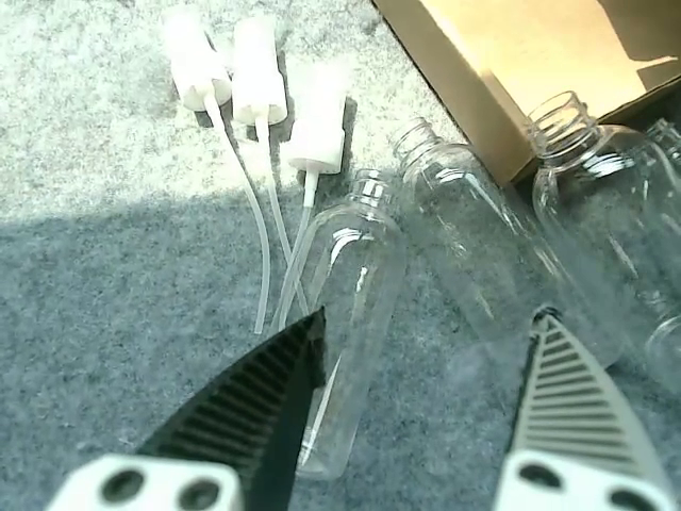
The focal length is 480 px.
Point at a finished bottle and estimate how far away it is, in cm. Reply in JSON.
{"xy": [479, 236], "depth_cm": 20.0}
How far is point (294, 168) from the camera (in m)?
0.215
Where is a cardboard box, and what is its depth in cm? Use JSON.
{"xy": [495, 58], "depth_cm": 21.6}
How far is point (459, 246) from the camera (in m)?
0.203
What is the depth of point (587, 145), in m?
0.155
